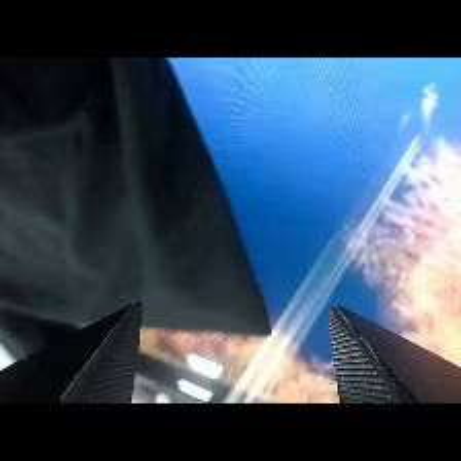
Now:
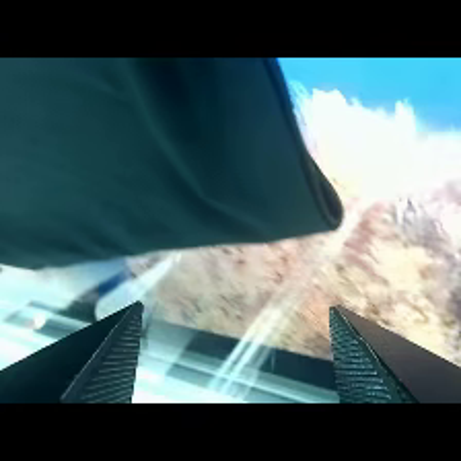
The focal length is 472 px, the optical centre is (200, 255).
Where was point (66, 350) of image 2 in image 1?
on the gripper
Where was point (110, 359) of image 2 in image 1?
on the gripper
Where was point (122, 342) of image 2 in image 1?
on the gripper
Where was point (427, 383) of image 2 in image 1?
on the gripper
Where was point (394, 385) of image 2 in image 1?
on the gripper
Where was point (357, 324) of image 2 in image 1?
on the gripper
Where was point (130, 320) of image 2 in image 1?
on the gripper
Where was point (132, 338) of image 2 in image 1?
on the gripper
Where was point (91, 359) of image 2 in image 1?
on the gripper
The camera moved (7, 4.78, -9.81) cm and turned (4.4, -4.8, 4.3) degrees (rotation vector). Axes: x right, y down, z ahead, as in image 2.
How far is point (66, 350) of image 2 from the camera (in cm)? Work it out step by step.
In image 1: it moves with the camera, so can't triangulate
Depth by eye ≈ 13.0 cm
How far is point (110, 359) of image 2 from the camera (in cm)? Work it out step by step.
In image 1: it moves with the camera, so can't triangulate
Depth by eye ≈ 14.2 cm
